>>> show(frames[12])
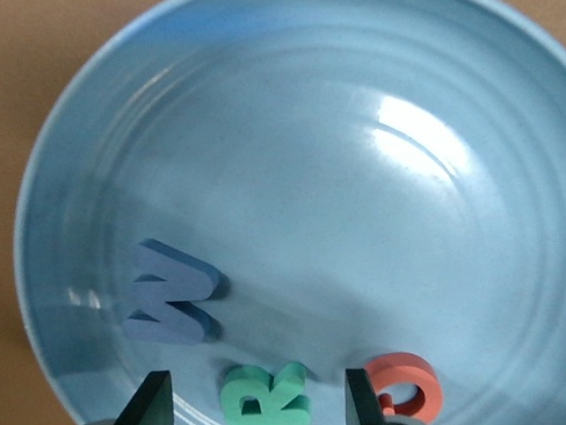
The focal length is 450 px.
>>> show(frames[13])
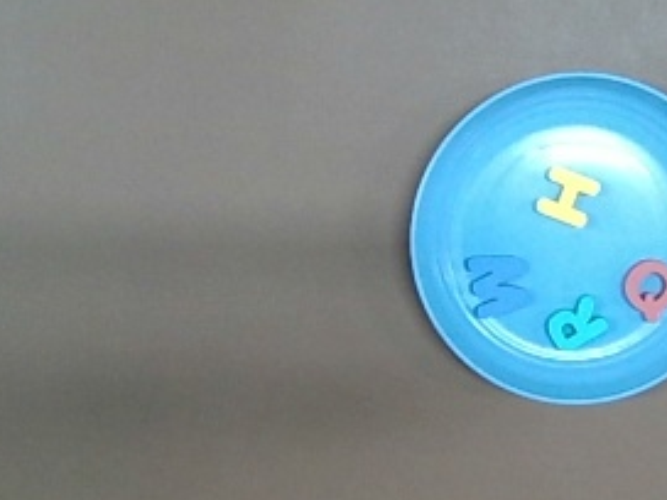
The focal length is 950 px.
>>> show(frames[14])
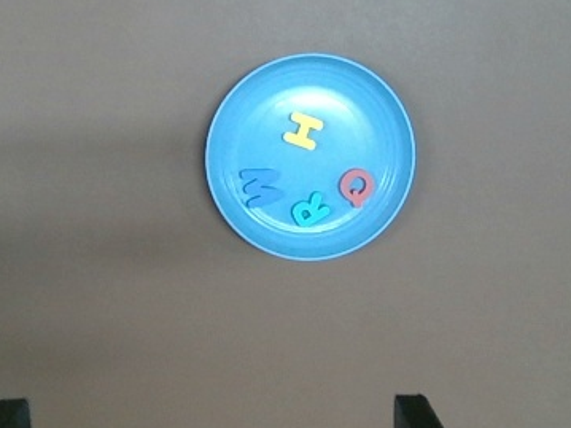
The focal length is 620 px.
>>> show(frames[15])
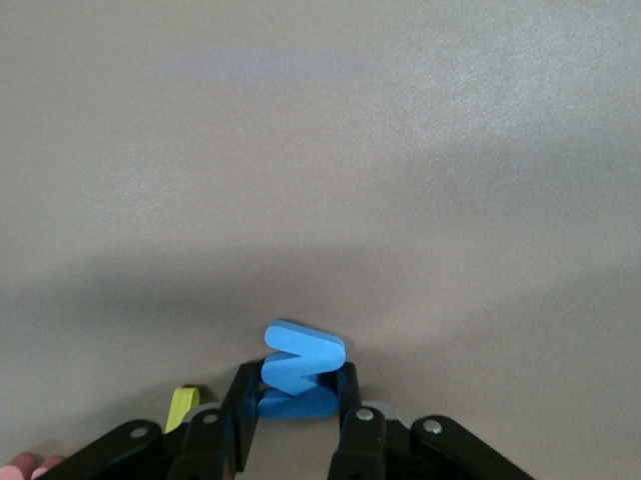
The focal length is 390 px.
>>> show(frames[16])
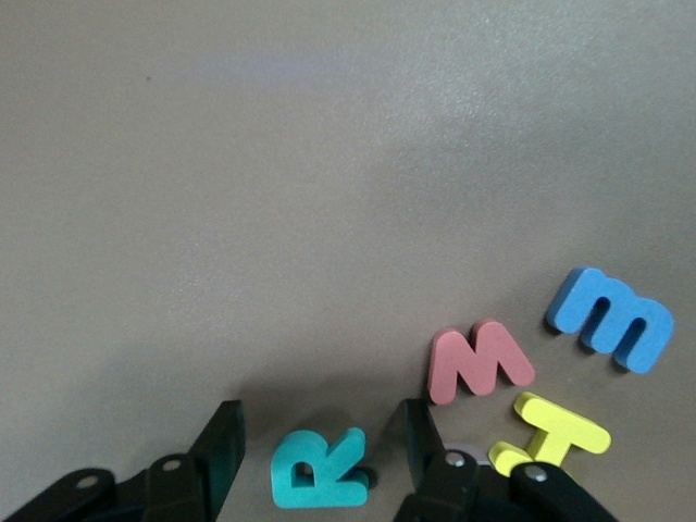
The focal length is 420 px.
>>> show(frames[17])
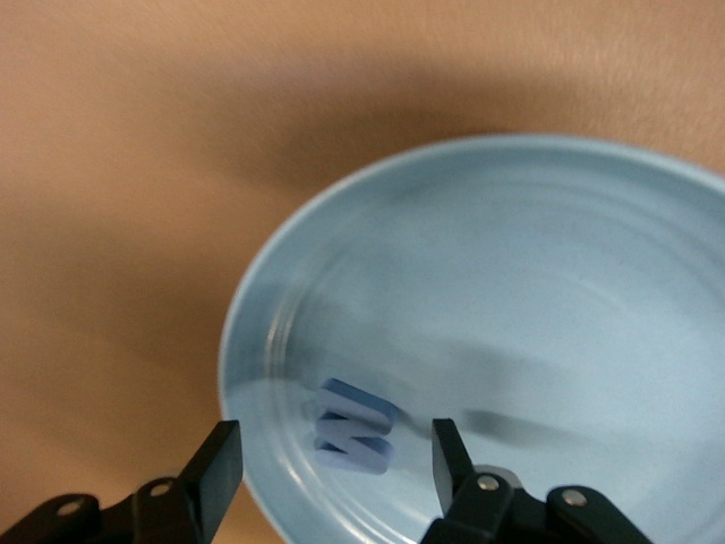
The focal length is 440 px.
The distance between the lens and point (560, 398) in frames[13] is 0.56m.
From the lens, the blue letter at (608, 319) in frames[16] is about 0.14m away.
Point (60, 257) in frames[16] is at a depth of 0.16m.
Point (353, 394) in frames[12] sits 0.13m from the camera.
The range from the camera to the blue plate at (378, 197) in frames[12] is 0.15m.
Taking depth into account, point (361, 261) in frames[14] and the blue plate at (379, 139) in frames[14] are 0.13m apart.
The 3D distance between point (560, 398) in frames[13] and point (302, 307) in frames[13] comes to 0.17m.
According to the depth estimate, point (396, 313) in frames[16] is 0.15m from the camera.
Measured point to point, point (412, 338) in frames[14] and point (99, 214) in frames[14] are 0.34m apart.
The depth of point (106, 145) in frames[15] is 0.15m.
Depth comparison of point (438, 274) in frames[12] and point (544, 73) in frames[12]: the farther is point (438, 274) in frames[12].
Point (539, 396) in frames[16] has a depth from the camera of 0.15m.
